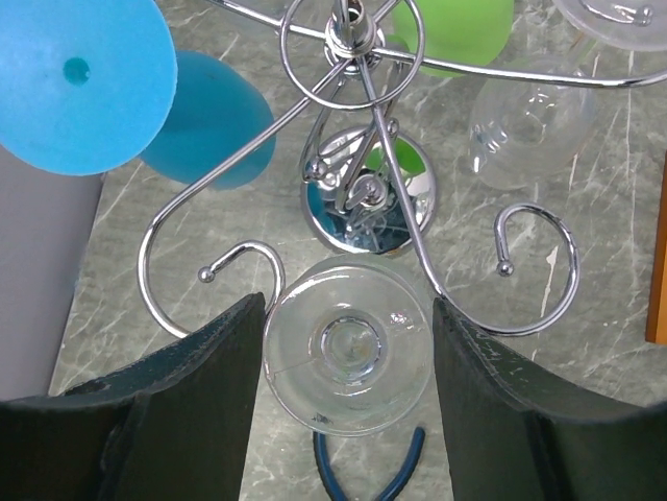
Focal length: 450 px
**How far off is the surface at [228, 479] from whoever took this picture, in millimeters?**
107

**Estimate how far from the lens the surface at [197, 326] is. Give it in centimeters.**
50.3

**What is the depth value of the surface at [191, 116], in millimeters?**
232

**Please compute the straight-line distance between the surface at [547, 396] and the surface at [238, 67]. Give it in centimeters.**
52.2

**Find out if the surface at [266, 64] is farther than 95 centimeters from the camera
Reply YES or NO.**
NO.

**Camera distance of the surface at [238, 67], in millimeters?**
517

